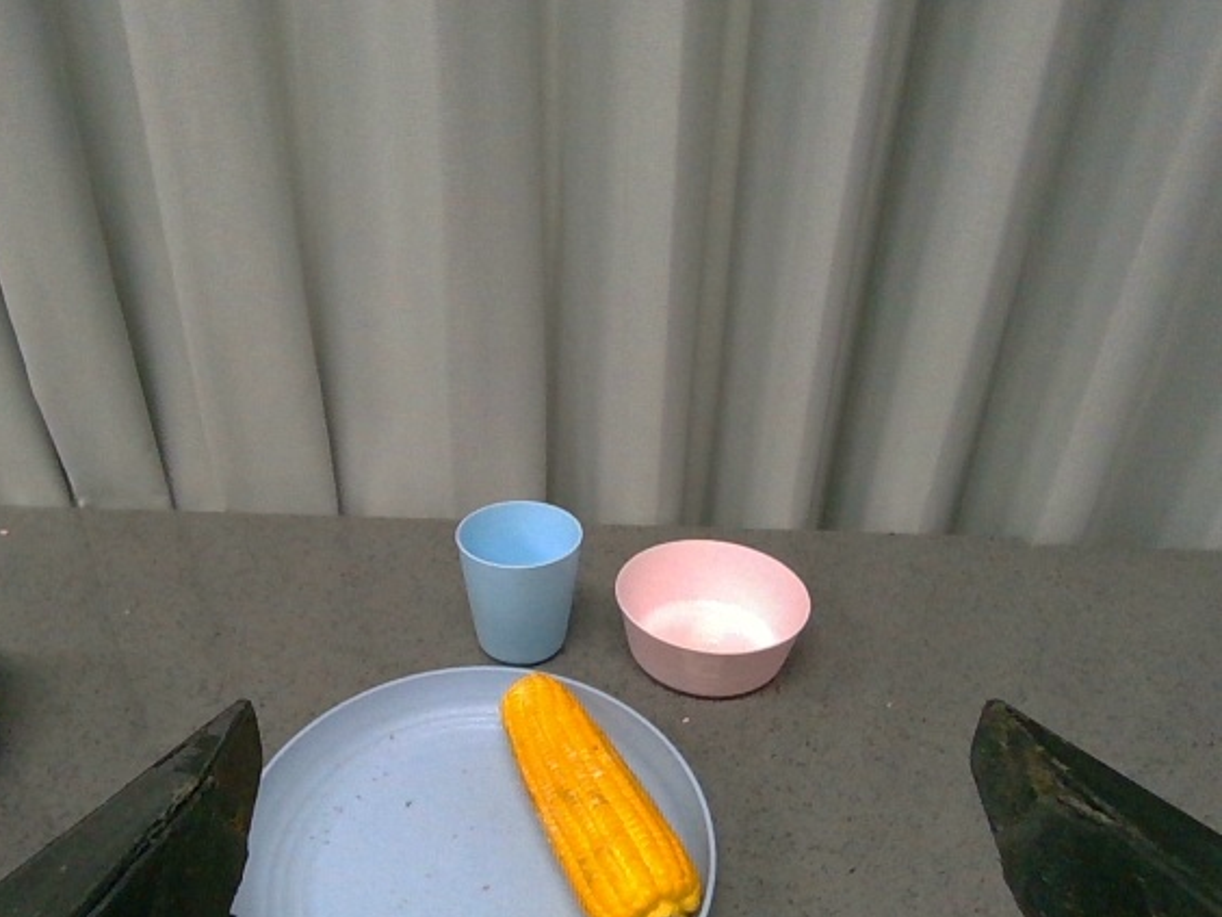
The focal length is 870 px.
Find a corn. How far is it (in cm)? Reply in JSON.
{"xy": [631, 874], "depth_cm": 35.9}
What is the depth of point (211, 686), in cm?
53.6
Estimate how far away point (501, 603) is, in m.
0.514
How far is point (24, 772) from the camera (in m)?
0.478
